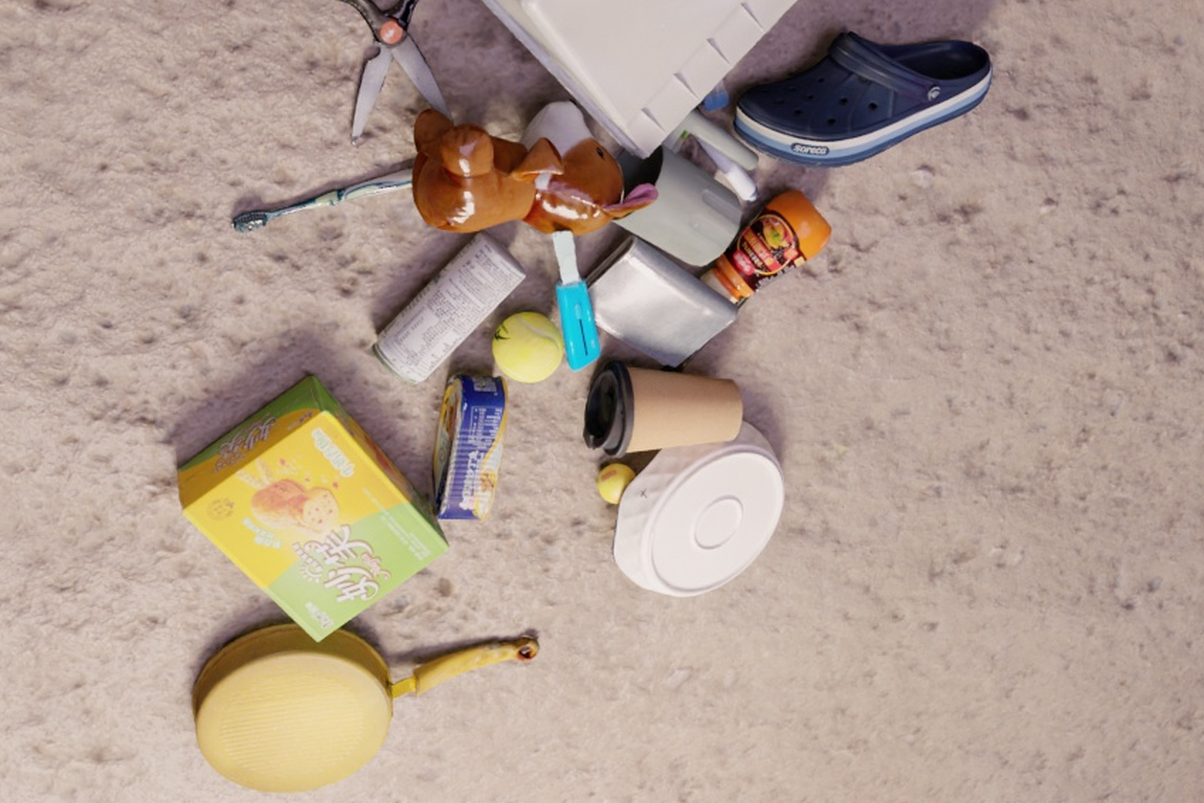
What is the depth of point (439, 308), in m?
1.134
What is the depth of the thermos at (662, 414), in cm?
126.0
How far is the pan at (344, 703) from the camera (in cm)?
133.0
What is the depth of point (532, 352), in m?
1.169
